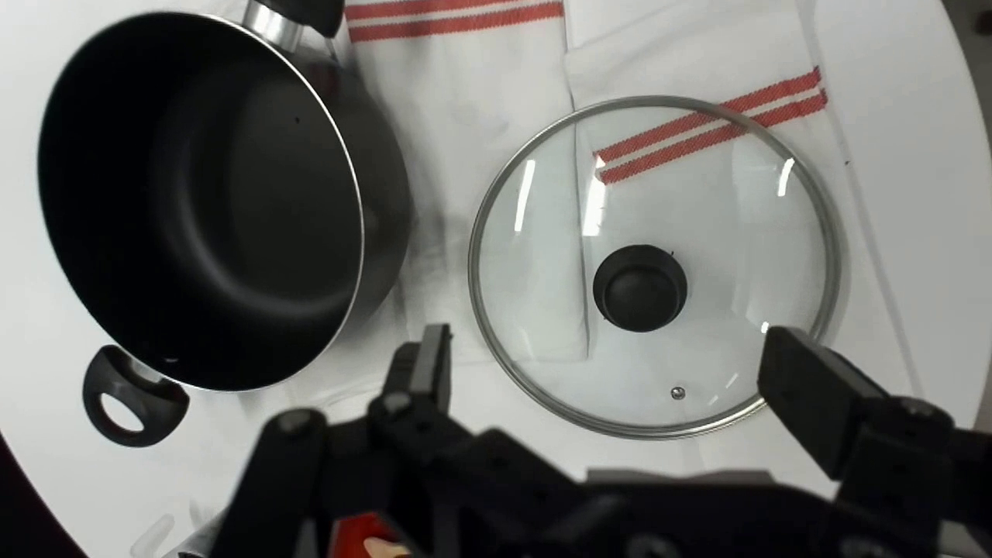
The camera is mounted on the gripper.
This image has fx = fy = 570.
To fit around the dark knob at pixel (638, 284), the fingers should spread 6 centimetres.
